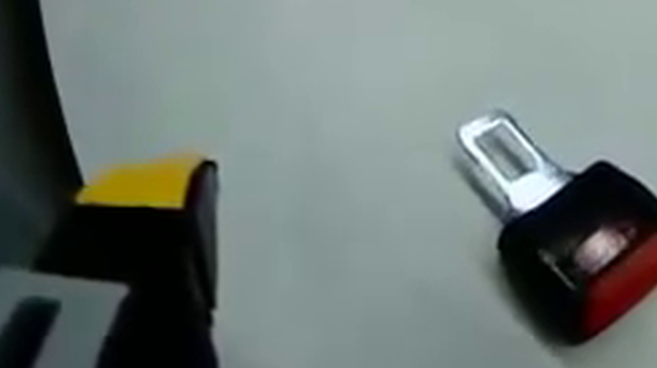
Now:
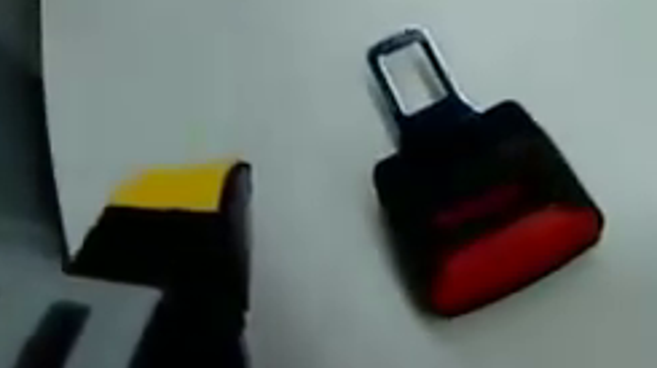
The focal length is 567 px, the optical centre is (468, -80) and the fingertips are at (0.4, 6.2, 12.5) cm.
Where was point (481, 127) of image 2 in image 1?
[583, 184]
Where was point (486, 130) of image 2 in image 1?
[588, 186]
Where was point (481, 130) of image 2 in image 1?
[583, 186]
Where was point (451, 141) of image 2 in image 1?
[563, 198]
